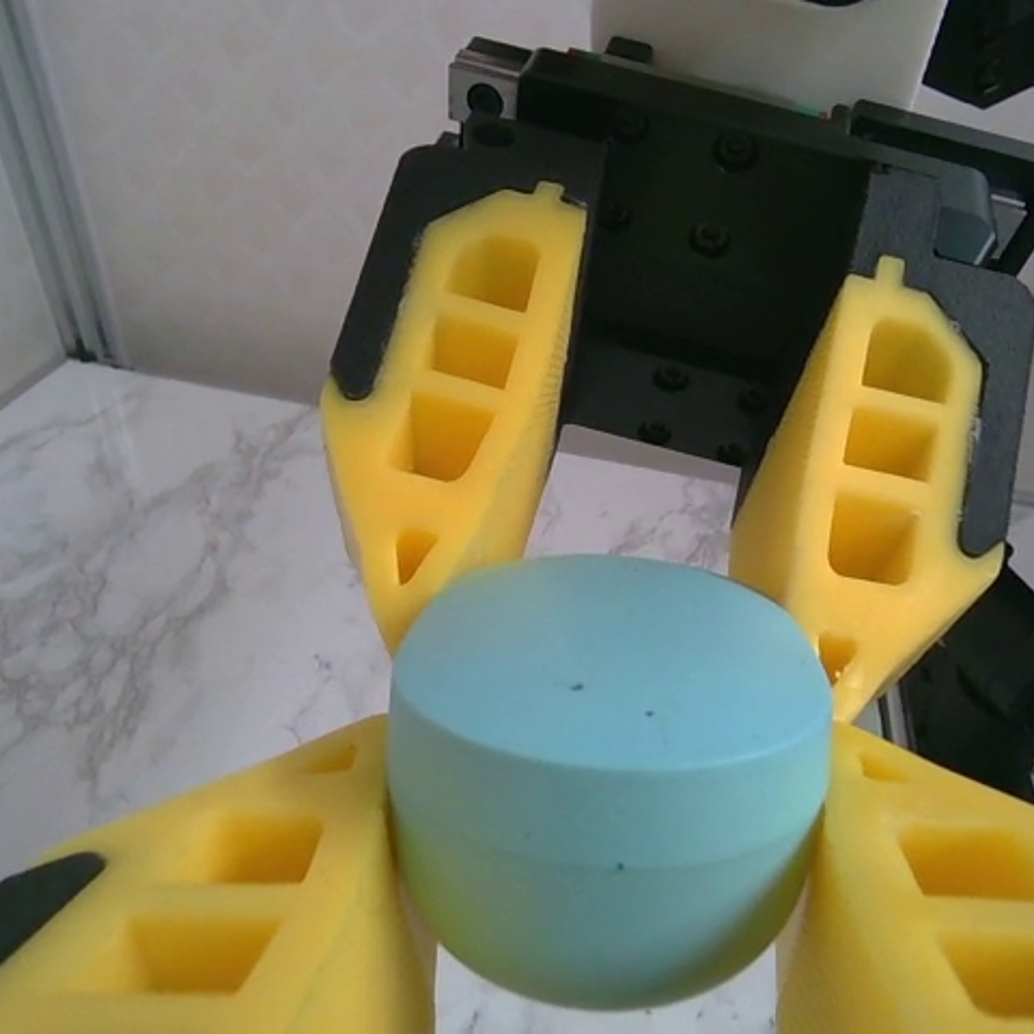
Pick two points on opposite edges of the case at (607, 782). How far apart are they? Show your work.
Real size ≈ 3.4 cm
Edge pixels: (389, 775), (826, 790)
Size in pixels = √((826 − 389)² + (790 − 775)²) = 437 px
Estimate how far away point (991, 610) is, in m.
0.440
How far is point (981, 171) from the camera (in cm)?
12.7
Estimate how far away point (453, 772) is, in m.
0.060
